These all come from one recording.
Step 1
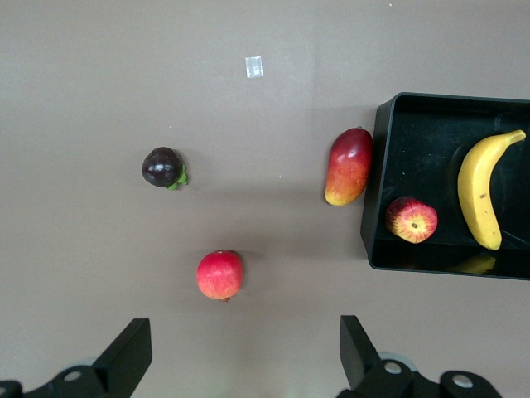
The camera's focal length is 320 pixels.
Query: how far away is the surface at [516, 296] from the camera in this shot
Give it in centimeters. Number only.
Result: 56.0
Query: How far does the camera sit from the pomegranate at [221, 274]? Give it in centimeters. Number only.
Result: 50.3
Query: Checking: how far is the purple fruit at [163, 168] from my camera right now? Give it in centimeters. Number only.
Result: 47.8
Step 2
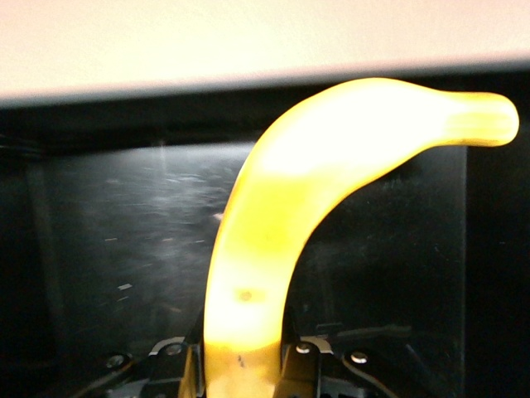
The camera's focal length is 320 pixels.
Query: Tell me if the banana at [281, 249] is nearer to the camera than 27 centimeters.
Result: yes
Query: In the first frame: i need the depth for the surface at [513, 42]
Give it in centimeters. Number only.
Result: 46.4
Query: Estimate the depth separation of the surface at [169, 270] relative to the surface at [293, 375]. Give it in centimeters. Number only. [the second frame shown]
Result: 13.2
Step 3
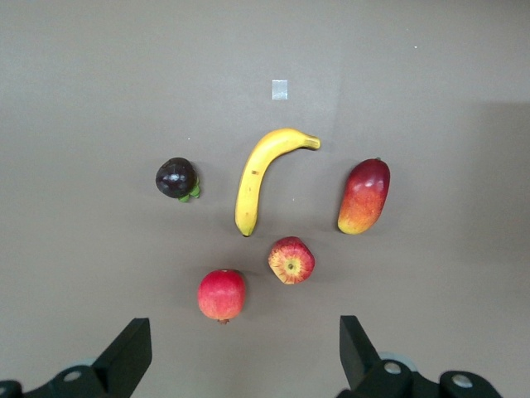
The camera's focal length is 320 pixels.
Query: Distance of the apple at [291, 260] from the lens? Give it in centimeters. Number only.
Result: 47.9
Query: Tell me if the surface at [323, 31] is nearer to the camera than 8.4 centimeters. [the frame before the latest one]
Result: no
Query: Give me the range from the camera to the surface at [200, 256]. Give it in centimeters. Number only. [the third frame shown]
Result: 54.3
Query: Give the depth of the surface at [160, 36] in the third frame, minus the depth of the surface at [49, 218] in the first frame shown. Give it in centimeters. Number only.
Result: -7.4
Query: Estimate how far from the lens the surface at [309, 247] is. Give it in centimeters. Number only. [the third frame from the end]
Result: 55.4
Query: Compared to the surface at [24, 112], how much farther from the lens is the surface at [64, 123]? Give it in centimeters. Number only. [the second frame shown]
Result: 2.6
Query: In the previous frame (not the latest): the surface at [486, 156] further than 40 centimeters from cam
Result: no
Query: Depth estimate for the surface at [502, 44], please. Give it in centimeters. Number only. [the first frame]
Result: 46.4
